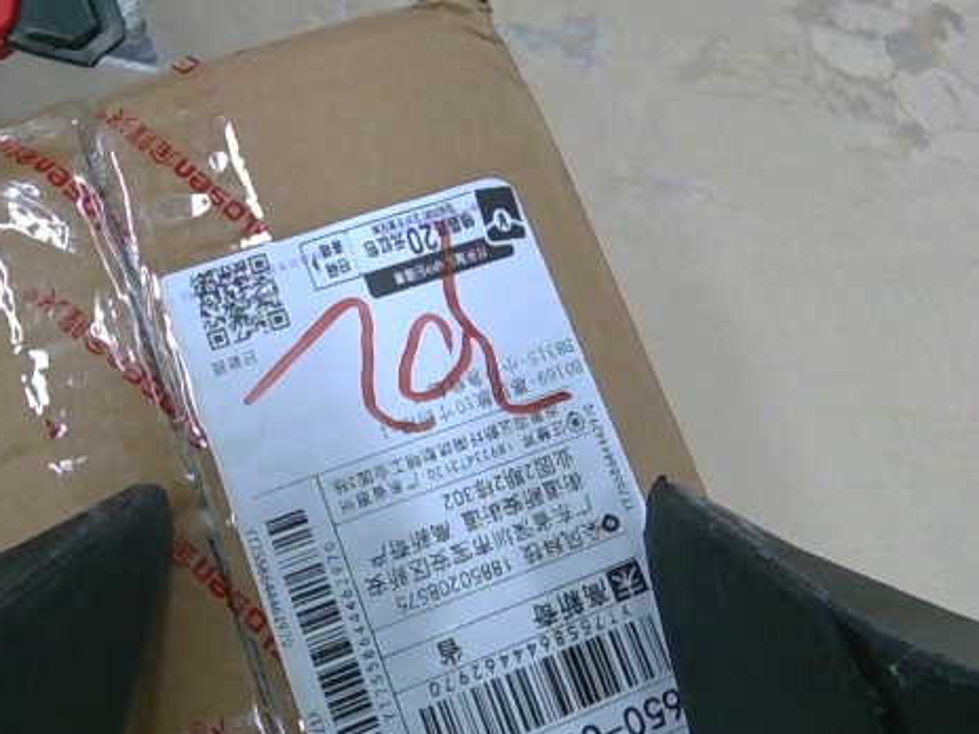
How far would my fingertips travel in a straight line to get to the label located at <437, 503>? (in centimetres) My estimate: 1.0cm.
